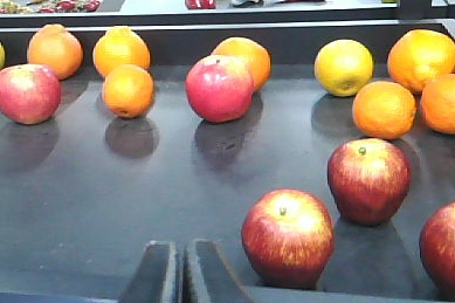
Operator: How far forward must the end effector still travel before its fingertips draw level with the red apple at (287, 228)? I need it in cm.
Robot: The forward distance from the fingertips along the gripper's axis to the red apple at (287, 228) is 29.5 centimetres.
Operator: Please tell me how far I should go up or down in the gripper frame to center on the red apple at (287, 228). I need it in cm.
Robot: In the gripper's frame, the vertical correction needed to align with the red apple at (287, 228) is 15.5 centimetres down.
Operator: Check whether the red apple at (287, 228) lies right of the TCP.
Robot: Yes
